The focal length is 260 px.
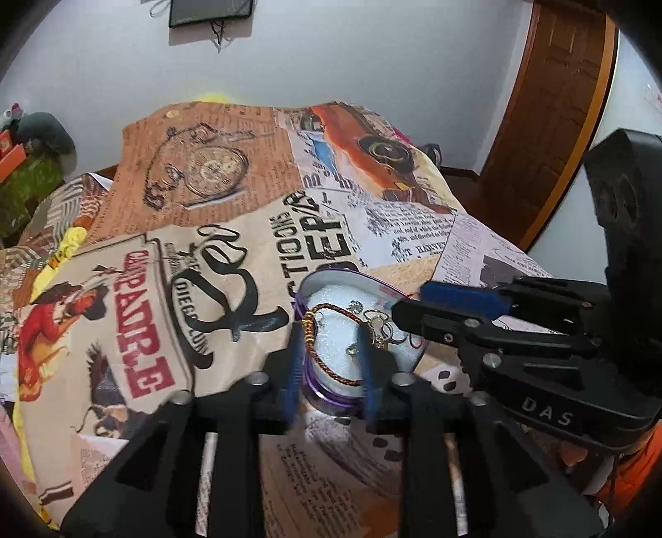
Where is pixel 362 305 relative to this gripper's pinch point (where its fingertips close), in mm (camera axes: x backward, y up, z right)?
(-49, 7, 22)

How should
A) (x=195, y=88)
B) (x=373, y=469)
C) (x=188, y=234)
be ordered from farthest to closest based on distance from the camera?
(x=195, y=88), (x=188, y=234), (x=373, y=469)

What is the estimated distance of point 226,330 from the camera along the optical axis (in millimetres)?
170

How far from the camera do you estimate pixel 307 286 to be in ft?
0.586

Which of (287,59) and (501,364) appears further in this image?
(287,59)

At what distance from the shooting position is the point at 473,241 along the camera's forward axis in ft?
0.983

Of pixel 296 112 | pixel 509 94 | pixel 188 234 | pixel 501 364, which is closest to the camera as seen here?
pixel 501 364

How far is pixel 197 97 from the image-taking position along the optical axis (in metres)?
0.942

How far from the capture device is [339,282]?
0.617 feet

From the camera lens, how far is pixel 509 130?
1.404m

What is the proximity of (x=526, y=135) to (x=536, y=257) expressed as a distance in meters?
1.069

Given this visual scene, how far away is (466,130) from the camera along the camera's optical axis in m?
1.586

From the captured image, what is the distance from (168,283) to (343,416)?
17.9cm

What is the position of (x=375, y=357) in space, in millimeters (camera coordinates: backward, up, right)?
(-99, -37, 18)

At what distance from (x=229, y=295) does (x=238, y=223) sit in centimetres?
12.4

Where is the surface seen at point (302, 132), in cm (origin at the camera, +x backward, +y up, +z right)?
(-60.8, 35.9, -7.8)

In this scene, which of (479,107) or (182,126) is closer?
(182,126)

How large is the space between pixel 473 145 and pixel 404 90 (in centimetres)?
88.0

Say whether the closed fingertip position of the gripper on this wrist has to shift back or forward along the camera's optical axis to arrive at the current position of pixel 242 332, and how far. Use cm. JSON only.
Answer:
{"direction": "forward", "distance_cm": 4.1}

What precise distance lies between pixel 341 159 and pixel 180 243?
1.262 feet

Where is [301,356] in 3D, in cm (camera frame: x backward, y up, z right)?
(-10.3, -3.8, -1.3)

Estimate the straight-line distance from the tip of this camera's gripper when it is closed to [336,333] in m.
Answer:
0.032

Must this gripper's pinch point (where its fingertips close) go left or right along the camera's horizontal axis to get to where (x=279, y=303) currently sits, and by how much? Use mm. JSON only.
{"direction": "left", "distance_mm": 41}

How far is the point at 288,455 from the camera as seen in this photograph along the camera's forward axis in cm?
11.3

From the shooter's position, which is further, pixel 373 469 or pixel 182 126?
pixel 182 126

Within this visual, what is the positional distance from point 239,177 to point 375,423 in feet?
1.477

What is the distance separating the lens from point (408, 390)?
0.075m
